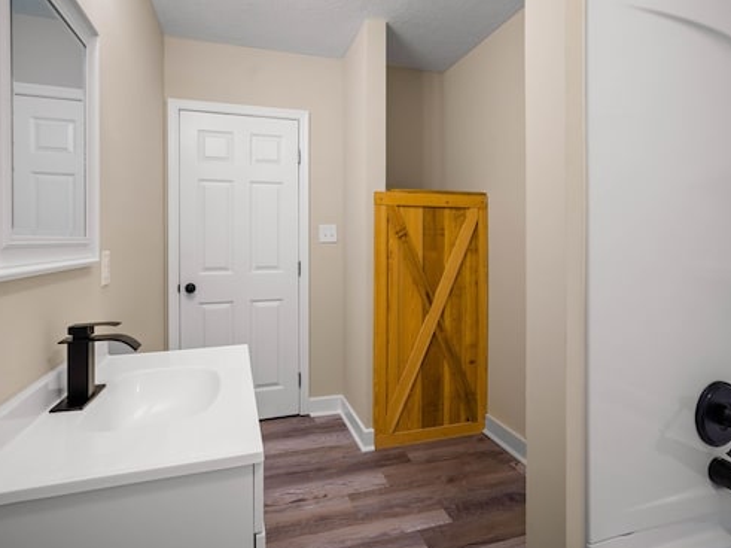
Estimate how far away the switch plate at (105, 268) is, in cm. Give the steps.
Edge pixels: (105, 249), (105, 286)
Real size: about 13.0 cm
Size in pixels = 286 - 249 = 37 px
Focal length: about 360 px
Distance from the camera = focal length * real size / size in pixels = 360 * 13.0 / 37 = 126.5 cm
